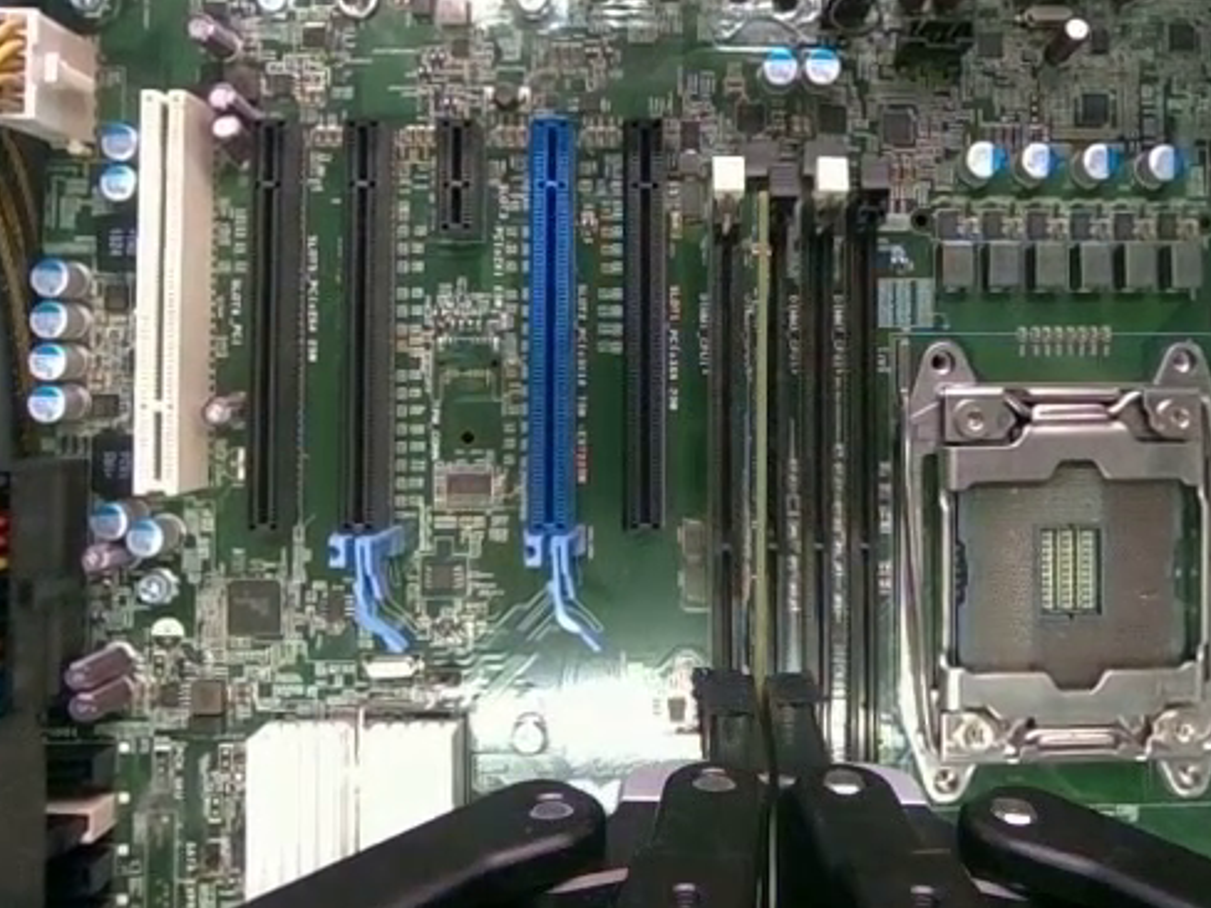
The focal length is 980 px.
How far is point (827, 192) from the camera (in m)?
0.205
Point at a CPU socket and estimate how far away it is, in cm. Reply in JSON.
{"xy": [1073, 606], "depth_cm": 21.9}
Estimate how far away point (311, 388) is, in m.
0.218
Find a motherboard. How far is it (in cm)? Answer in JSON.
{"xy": [924, 326], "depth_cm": 22.3}
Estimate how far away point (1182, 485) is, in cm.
22.1
